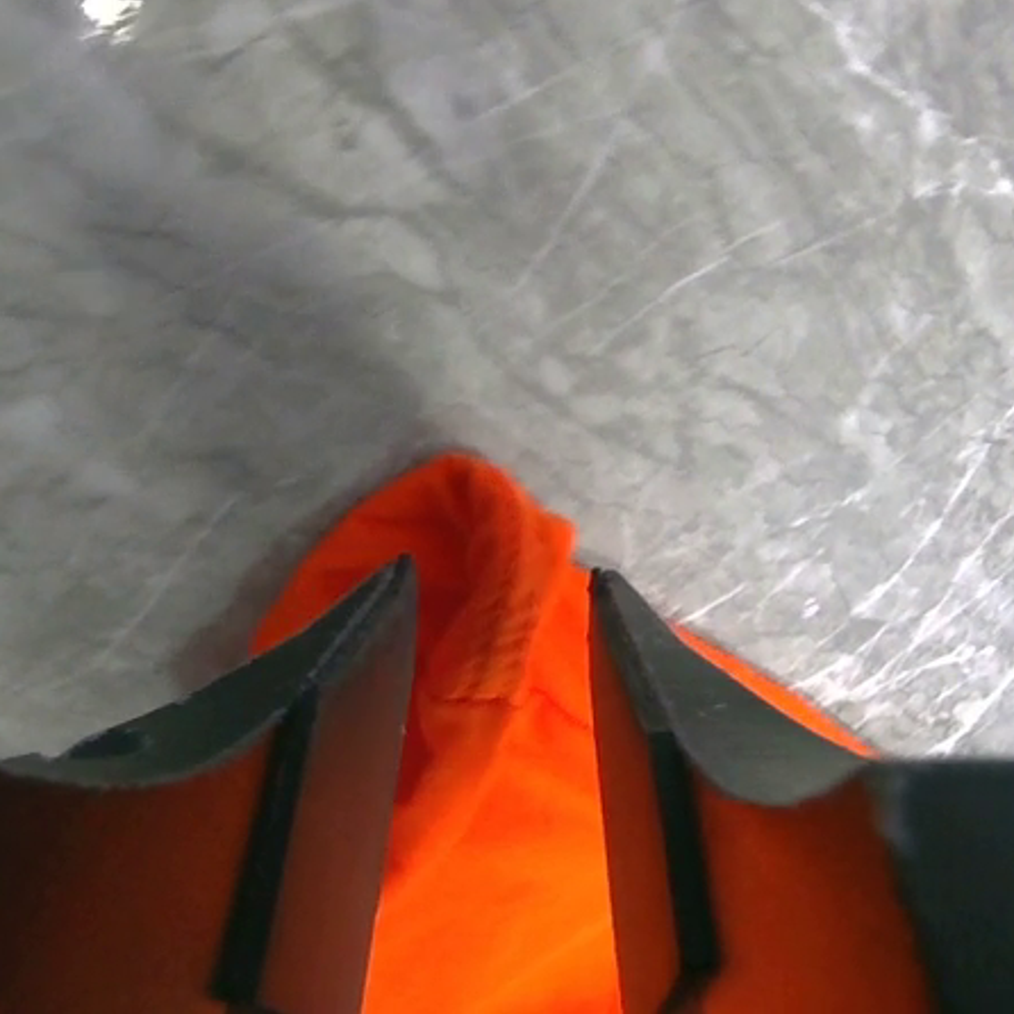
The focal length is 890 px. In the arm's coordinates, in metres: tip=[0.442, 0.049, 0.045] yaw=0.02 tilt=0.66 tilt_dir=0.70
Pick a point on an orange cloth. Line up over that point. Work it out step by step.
Orange cloth: at (496, 928)
Where the gripper would land: (438, 520)
Error right in the picture ~ 0.011 m
Error up in the picture ~ -0.123 m
Picture right, in the arm's axes = (cos(yaw), sin(yaw)) = (cos(0.02), sin(0.02)) = (1.000, 0.020)
Picture up, in the arm's axes = (-sin(yaw), cos(yaw)) = (-0.020, 1.000)
Move = error right * picture right + error up * picture up = 0.011 * (1.000, 0.020) + (-0.123) * (-0.020, 1.000) = (0.013, -0.123) m
Target = tip + move = (0.442, 0.049) + (0.013, -0.123) = (0.455, -0.074) m
Distance to move = sqrt(0.013**2 + (-0.123)**2) = 0.124 m
Lined up before the move (within 0.02 m)? 0.124 >= 0.02, so no
